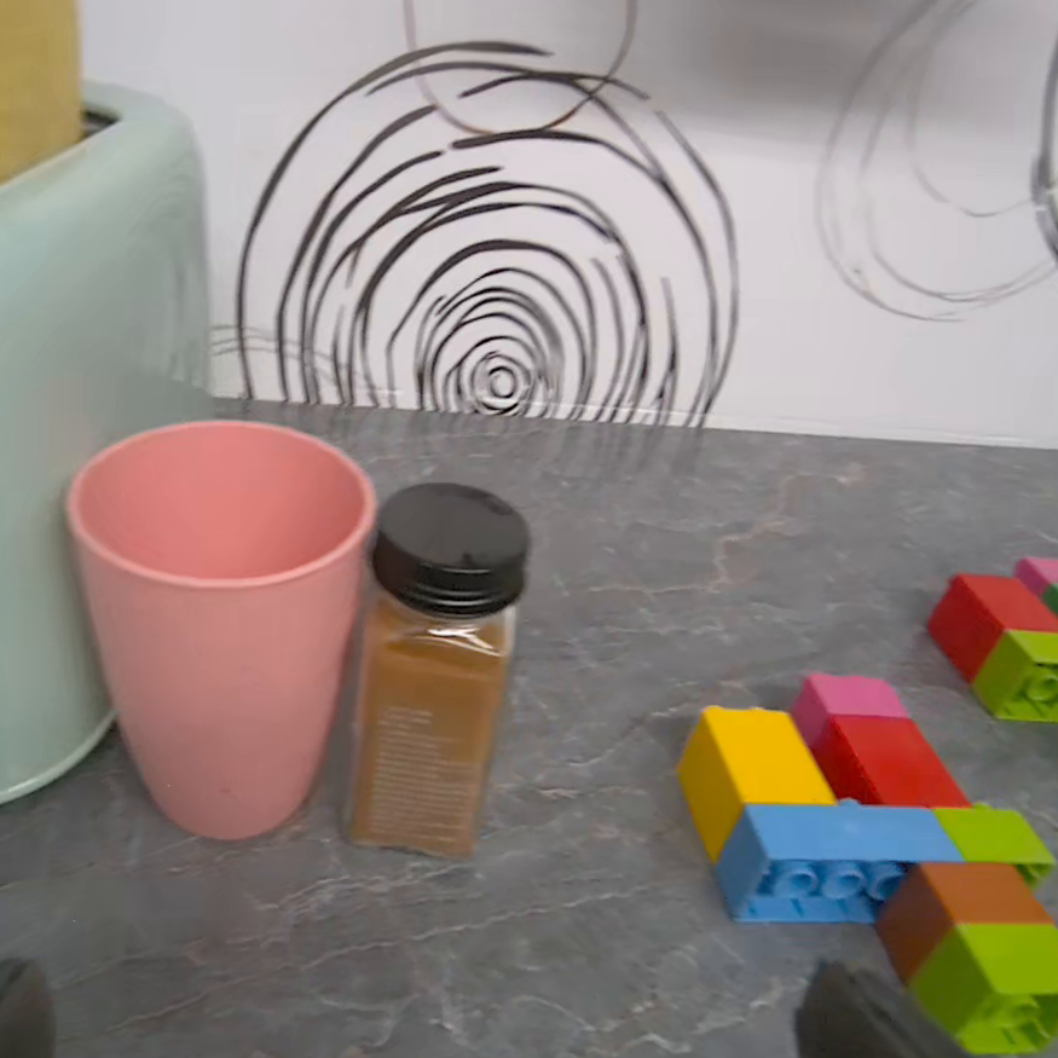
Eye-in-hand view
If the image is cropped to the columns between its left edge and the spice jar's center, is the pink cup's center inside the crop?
yes
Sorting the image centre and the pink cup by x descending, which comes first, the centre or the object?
the centre
